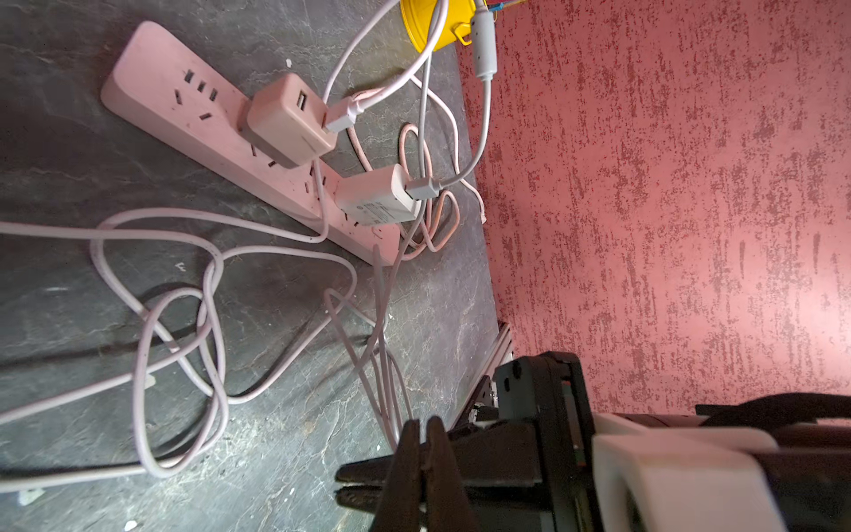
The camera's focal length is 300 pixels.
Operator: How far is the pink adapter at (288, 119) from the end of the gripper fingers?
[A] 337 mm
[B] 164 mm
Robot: B
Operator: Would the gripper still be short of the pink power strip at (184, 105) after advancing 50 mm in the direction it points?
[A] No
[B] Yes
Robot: B
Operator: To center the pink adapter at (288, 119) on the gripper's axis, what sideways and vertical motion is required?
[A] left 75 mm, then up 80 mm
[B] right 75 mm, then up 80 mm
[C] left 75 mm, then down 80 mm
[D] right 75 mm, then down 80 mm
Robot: A
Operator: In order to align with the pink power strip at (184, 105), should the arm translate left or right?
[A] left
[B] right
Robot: A
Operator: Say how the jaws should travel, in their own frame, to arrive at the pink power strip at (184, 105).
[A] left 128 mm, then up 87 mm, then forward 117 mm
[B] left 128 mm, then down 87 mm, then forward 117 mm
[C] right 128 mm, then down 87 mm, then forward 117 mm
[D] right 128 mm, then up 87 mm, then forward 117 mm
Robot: A
